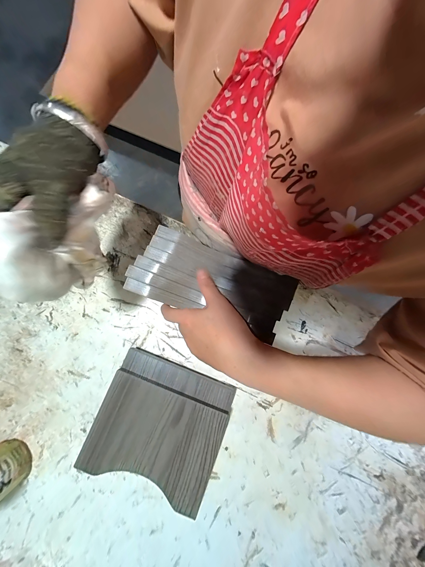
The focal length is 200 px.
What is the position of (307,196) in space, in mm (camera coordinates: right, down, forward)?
(79, -72, 167)

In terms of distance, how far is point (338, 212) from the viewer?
0.159 meters

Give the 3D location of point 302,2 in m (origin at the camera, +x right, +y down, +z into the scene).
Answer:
(0.048, -0.150, 0.108)

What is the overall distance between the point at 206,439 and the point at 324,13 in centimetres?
43.9

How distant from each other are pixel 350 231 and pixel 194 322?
170mm

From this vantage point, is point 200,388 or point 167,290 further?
point 200,388

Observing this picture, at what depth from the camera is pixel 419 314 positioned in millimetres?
172

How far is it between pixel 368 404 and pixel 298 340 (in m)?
0.204

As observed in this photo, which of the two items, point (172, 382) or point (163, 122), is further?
point (163, 122)

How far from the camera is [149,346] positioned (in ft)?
1.232

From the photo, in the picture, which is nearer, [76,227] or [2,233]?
[2,233]

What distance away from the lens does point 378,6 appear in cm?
9.8

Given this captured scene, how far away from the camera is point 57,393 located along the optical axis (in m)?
0.357

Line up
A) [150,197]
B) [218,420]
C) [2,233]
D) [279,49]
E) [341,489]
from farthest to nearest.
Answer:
[150,197] > [341,489] > [218,420] > [2,233] > [279,49]

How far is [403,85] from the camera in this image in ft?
0.349

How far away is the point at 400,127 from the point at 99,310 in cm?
43.9

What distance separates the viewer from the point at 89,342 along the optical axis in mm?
371

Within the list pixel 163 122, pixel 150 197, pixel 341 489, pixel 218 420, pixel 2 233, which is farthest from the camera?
pixel 150 197

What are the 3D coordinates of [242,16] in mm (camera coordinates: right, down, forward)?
(18, -164, 124)

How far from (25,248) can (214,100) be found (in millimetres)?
190

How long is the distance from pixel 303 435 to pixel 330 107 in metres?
0.458

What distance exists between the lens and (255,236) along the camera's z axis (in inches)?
7.19

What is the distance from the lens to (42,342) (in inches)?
14.49
